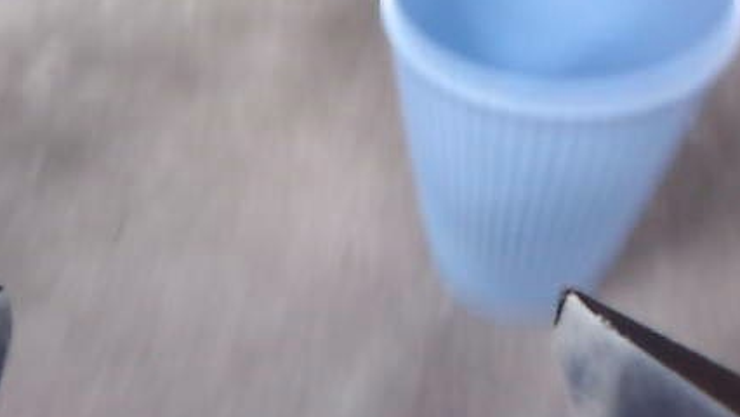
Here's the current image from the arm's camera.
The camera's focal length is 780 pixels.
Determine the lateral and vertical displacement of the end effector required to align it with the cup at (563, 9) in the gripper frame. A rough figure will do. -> 3 inches right and 1 inch up
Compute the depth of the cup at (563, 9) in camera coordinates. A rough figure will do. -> around 9 inches
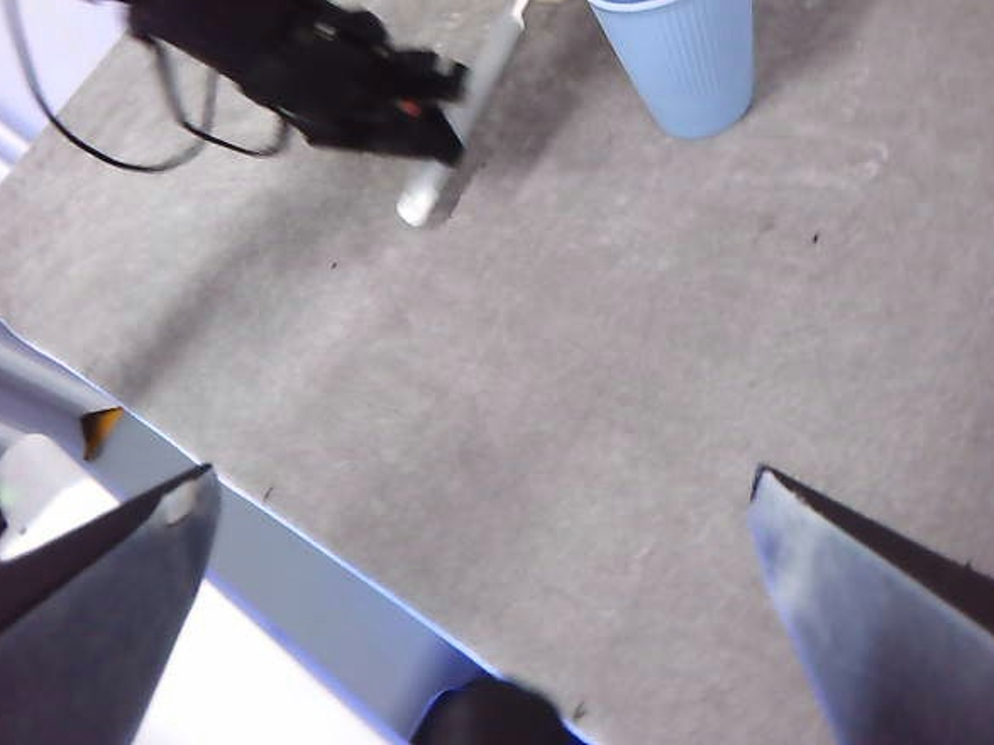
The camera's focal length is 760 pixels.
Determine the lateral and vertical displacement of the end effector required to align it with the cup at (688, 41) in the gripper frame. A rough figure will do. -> 4 inches right and 3 inches up
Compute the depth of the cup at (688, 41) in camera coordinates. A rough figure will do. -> around 14 inches
